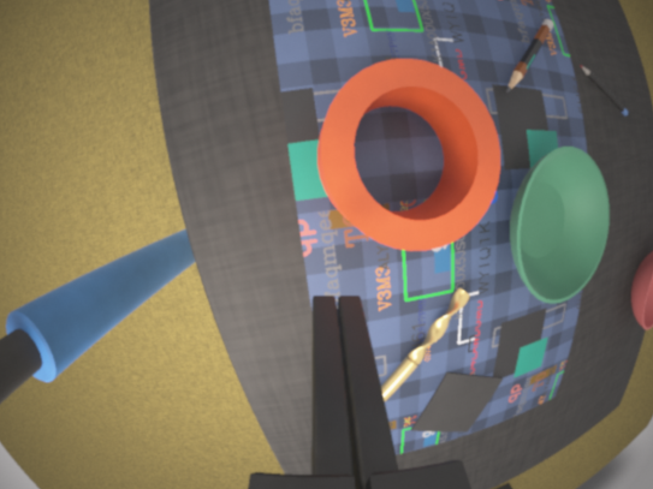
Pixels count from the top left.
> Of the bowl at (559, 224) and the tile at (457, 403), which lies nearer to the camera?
bowl
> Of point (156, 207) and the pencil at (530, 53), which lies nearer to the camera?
pencil at (530, 53)
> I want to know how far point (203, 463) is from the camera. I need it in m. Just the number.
1.336
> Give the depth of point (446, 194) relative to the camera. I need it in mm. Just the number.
185
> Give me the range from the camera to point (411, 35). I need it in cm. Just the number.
18.0
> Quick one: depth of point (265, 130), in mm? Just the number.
190
